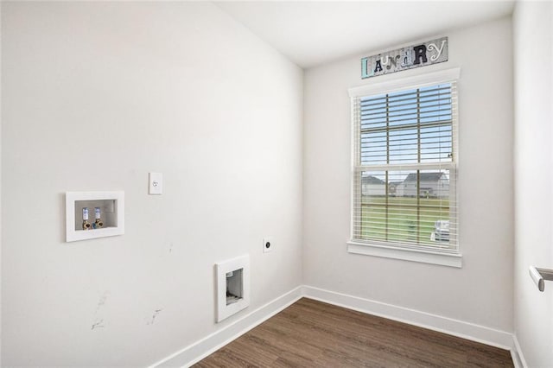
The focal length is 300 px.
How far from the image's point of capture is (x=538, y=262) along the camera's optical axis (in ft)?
4.92

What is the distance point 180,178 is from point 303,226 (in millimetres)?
1715

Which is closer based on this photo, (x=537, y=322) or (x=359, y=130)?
(x=537, y=322)

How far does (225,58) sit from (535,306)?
2521 millimetres

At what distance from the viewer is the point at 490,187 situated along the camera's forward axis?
91.5 inches

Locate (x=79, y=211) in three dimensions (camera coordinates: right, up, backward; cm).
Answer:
(-100, -14, -150)

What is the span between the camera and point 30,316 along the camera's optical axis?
131cm

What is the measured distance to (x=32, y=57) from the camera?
1.31 metres

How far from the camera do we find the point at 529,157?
1721 millimetres

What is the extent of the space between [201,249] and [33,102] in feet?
4.15

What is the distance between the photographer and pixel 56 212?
1.38 metres

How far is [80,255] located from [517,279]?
2.79 metres

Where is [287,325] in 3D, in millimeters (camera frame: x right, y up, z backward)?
(95, -1239, -2598)

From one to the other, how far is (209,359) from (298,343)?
0.68 m

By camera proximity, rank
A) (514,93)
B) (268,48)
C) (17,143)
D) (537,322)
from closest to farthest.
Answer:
1. (17,143)
2. (537,322)
3. (514,93)
4. (268,48)

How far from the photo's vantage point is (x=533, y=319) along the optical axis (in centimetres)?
164

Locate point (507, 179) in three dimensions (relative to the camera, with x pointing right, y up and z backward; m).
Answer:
(1.76, 0.04, -2.26)

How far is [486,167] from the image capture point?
234 centimetres

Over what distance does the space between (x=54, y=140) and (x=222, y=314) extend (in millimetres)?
1592

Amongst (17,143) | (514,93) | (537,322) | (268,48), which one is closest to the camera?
(17,143)

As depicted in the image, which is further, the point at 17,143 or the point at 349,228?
the point at 349,228

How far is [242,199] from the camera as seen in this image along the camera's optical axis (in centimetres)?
248

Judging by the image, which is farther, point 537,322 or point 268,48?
point 268,48
